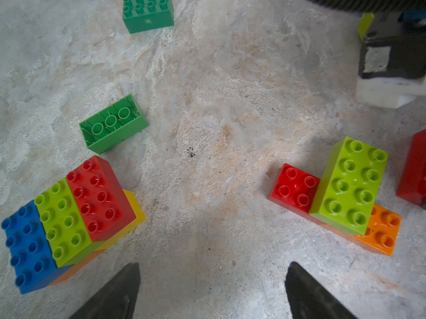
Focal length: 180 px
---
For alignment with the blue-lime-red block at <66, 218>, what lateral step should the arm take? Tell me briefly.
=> About 11.7cm left.
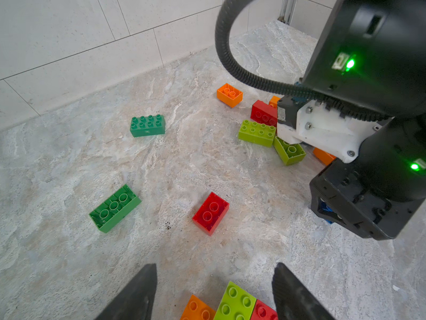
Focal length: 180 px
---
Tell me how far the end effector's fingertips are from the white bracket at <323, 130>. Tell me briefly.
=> 14.9cm in a straight line.
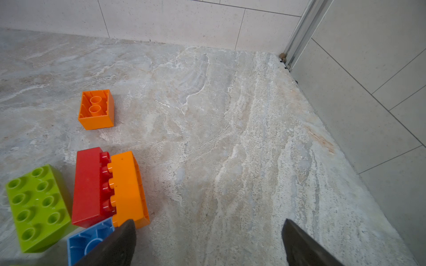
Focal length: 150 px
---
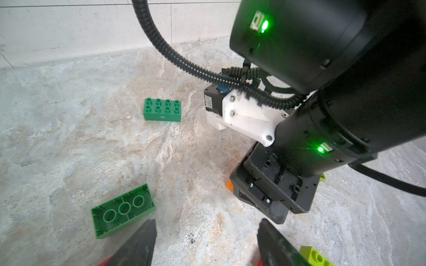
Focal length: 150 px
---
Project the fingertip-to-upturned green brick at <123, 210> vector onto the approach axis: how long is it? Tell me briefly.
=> About 6.0cm, forward only.
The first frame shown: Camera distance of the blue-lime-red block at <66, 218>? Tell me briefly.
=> The blue-lime-red block at <66, 218> sits about 14.3cm away.
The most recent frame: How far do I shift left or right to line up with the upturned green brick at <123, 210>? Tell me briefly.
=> Probably 10.0cm left.
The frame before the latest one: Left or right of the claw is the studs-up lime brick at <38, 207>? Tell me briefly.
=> From what I can see, left.
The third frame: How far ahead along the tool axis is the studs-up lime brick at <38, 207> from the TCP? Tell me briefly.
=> 2.3cm in the pointing direction.
